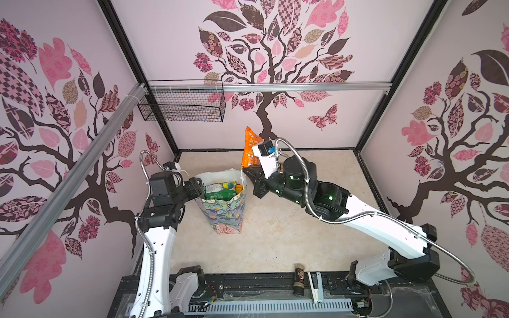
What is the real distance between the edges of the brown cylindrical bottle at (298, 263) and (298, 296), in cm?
11.3
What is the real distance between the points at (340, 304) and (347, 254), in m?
0.194
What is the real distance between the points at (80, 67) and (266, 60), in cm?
66.8
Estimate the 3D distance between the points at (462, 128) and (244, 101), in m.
0.878
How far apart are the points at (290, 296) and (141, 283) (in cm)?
55.9
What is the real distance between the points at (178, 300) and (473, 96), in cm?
105.9
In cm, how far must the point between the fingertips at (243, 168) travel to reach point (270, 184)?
11.7
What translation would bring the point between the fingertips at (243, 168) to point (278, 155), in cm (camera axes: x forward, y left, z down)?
-11.2, -9.5, -3.4
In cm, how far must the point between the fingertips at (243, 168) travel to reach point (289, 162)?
19.1
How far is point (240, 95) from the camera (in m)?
0.999
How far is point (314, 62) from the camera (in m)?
0.875
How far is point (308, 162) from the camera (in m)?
0.422
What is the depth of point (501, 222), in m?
0.543
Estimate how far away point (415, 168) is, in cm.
83.6
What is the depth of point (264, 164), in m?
0.489
